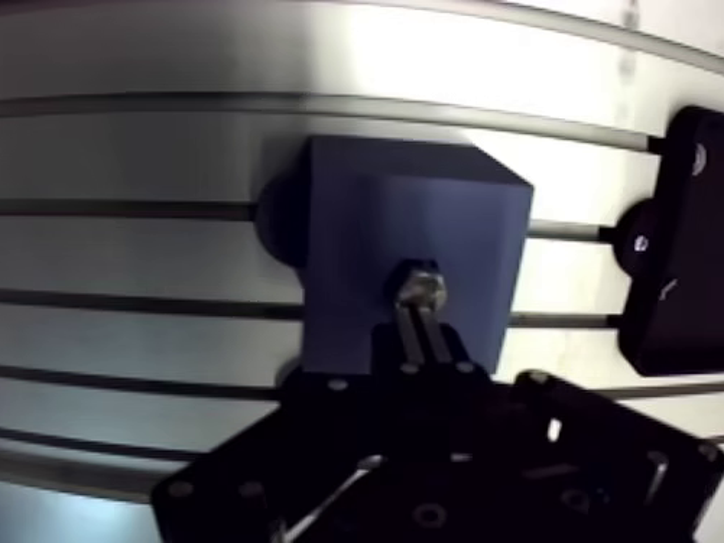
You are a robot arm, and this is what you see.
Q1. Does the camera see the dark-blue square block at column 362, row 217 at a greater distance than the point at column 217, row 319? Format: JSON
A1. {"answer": false}

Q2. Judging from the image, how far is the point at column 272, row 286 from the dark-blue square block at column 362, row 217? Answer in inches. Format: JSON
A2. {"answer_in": 3.8}

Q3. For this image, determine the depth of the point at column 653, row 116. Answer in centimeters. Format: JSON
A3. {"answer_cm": 24.3}

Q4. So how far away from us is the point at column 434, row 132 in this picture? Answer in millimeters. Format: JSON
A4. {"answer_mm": 238}

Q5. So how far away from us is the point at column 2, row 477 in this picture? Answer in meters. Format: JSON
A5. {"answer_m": 0.287}

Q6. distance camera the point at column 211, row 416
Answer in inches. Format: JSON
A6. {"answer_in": 11.4}

